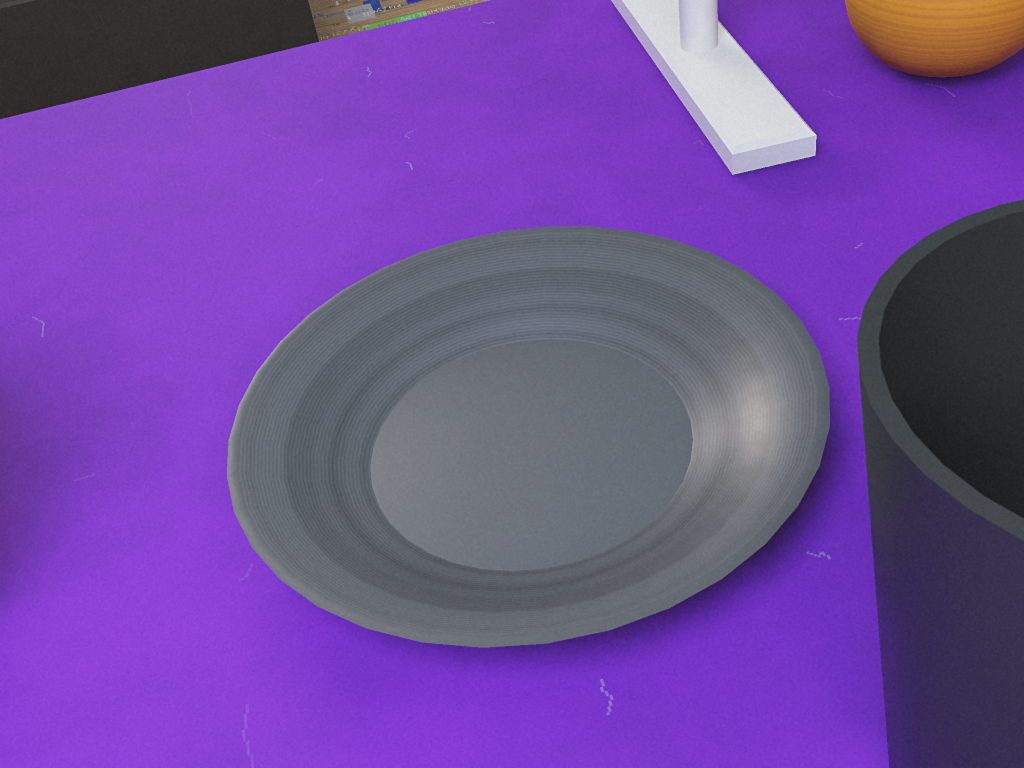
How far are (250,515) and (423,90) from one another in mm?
255

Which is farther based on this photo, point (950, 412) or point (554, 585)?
point (554, 585)

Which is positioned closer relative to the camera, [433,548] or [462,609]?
[462,609]

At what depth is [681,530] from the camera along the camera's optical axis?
0.27m

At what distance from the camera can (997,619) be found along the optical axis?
5.89 inches

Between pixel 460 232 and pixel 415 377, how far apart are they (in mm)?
81

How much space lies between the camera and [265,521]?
0.28 metres

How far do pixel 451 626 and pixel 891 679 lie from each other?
93mm

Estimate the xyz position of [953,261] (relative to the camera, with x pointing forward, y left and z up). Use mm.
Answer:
(183, -70, 20)

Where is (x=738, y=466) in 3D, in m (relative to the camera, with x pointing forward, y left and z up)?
(0.282, -0.056, -0.020)

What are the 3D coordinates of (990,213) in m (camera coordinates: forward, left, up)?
(0.183, -0.076, 0.027)

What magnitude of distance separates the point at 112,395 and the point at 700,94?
0.23 m

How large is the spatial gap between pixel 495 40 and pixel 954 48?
19.8 centimetres

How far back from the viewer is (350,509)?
0.29 metres

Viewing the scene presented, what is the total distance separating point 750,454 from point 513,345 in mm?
87

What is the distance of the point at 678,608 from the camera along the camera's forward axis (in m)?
0.27

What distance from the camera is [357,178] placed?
0.43 meters

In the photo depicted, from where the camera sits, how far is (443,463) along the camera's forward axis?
30.8 cm

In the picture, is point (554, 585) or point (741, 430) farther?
point (741, 430)

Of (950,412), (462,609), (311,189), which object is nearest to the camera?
(950,412)

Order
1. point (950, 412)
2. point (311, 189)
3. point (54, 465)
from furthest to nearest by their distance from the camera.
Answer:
point (311, 189) > point (54, 465) > point (950, 412)

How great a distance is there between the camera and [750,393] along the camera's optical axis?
11.77 inches

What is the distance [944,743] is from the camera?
0.604 ft
